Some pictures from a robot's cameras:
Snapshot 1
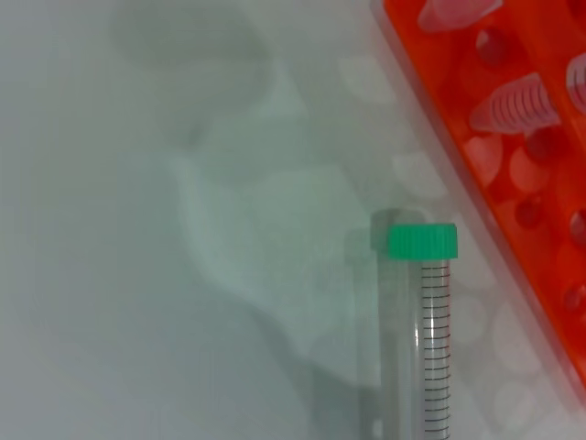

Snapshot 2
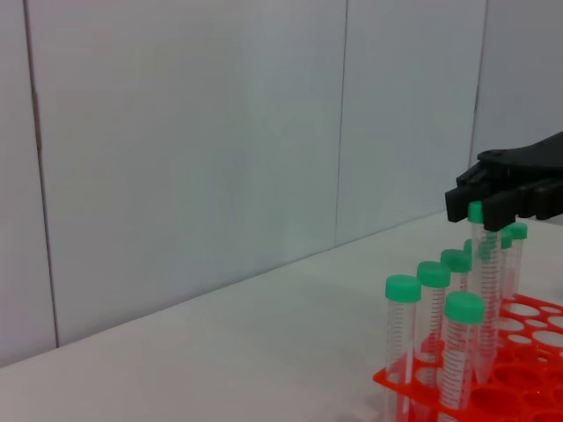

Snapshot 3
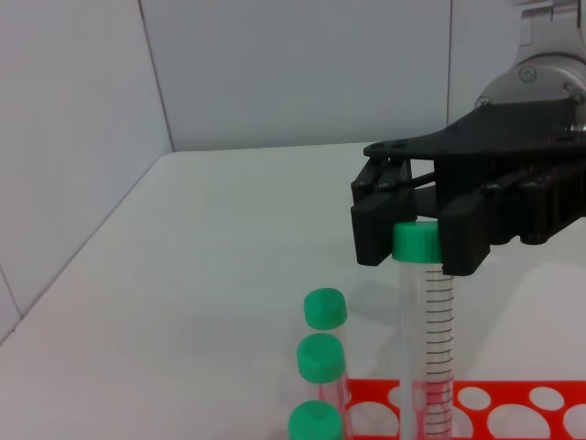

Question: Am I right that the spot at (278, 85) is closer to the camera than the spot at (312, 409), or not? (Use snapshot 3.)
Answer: No

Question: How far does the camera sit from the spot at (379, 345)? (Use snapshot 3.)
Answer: Approx. 41.5 centimeters

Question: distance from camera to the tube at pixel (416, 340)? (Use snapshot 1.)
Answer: Approx. 18.9 centimeters

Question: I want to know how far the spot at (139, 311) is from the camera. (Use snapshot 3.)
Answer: Approx. 47.8 centimeters

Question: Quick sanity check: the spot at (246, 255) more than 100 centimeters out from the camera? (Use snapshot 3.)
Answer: No

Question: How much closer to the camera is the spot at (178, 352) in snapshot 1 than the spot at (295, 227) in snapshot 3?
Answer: 40.8 centimeters

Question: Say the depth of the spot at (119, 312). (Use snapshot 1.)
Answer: Approx. 16.3 centimeters

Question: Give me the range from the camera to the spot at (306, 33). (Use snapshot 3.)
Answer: Approx. 70.7 centimeters

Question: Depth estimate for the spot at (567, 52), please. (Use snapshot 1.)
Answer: Approx. 14.3 centimeters

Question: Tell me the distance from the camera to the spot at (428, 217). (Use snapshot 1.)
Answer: Approx. 19.3 centimeters

